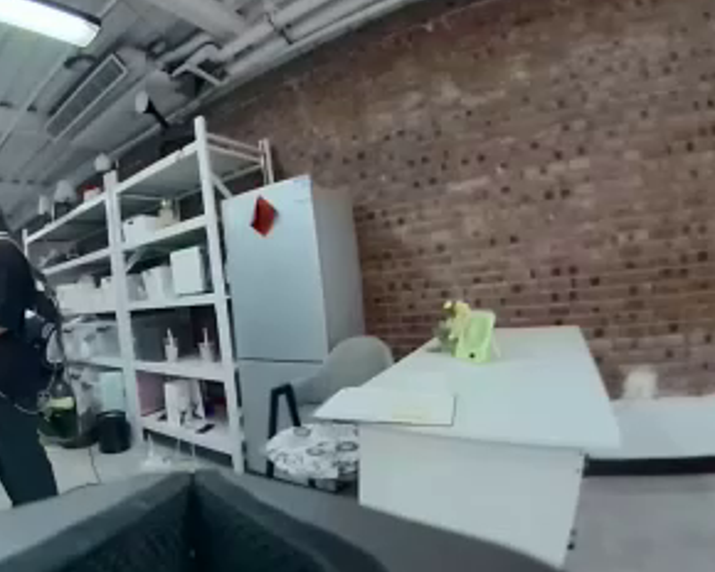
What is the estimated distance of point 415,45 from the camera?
205.6 centimetres

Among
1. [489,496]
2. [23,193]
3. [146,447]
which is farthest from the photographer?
[23,193]

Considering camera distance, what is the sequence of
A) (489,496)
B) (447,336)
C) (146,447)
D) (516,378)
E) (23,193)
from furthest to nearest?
1. (23,193)
2. (146,447)
3. (447,336)
4. (516,378)
5. (489,496)

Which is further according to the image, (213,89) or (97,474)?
(213,89)

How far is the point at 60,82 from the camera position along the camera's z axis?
213.7cm

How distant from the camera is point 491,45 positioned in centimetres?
191.1

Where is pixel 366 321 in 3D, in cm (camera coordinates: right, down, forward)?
(5.4, 20.9, 228.7)

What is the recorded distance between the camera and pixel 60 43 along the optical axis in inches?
69.17

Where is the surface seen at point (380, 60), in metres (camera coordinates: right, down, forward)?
(0.218, -1.321, 2.139)

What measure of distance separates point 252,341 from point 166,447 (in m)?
1.131

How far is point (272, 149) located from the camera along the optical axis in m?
2.461

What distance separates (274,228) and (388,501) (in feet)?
4.222

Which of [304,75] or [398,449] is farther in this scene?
[304,75]

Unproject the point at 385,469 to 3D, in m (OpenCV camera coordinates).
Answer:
(0.083, 0.408, 0.837)

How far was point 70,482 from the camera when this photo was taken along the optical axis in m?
1.589

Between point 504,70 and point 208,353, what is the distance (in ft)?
7.495

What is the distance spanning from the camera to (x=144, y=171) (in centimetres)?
205.8

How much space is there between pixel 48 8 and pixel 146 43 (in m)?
1.114

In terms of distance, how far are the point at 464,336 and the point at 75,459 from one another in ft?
7.999

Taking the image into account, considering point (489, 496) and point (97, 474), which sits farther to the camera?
point (97, 474)

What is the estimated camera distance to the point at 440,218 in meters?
2.100

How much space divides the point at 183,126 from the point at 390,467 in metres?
2.894

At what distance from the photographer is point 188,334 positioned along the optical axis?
2.581m
